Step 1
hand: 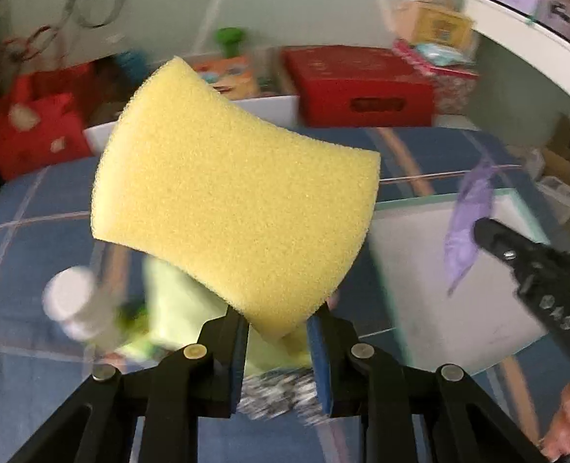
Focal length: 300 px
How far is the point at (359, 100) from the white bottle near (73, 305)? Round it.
0.62 meters
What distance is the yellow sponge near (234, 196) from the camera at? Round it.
0.09 meters
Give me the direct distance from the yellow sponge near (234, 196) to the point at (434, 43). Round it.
0.86 meters
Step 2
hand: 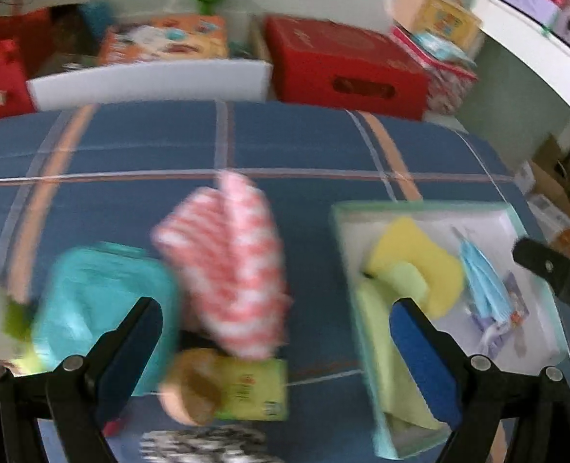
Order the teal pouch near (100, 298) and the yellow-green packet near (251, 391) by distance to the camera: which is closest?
the teal pouch
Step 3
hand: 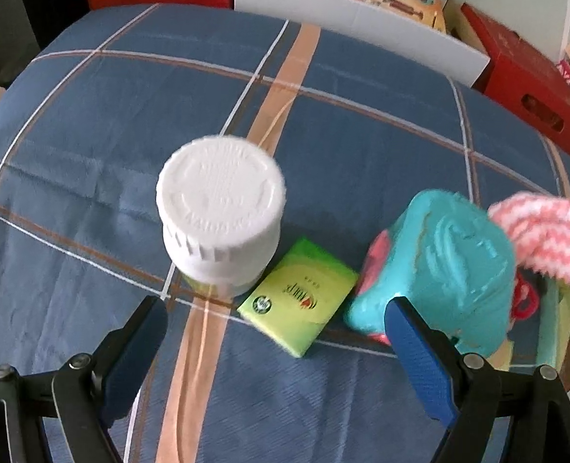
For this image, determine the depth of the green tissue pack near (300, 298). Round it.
0.17 meters
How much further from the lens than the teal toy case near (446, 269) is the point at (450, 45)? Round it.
0.21 meters
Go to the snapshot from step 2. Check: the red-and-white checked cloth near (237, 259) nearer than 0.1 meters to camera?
nope
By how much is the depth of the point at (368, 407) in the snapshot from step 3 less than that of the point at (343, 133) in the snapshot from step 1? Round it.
0.34 meters
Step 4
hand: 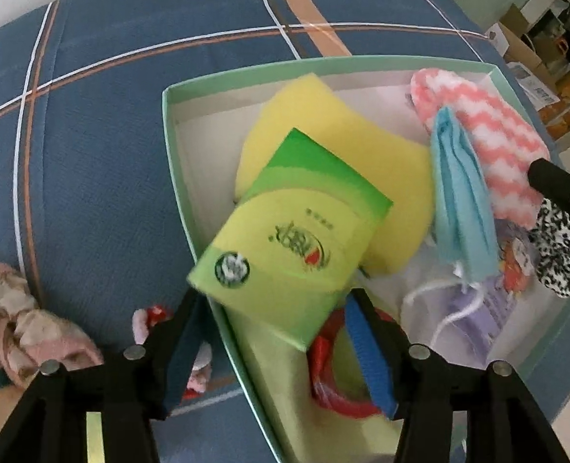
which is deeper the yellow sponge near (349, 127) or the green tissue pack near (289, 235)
the yellow sponge
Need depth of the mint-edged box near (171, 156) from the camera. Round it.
0.12 meters
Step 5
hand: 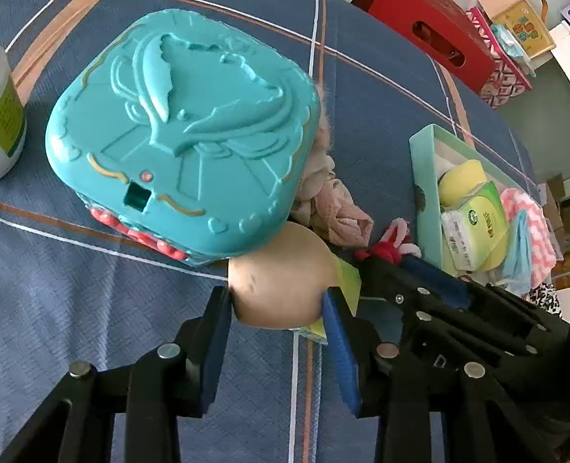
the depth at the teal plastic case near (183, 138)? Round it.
0.07 meters
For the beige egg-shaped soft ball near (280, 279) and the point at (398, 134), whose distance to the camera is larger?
the point at (398, 134)
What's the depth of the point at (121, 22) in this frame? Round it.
0.16 meters
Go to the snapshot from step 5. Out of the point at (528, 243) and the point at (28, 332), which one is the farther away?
the point at (528, 243)
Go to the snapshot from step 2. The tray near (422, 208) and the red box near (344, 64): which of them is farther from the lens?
the red box
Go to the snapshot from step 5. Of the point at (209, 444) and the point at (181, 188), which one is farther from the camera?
the point at (209, 444)
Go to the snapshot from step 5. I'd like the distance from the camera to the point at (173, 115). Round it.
0.07 meters
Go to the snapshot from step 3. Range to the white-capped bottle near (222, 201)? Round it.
0.11 meters
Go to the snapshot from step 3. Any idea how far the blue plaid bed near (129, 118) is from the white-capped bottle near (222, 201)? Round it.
0.18 meters
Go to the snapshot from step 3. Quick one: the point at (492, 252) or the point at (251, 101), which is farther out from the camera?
the point at (251, 101)
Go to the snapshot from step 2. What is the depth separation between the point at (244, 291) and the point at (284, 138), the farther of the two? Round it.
0.19 meters
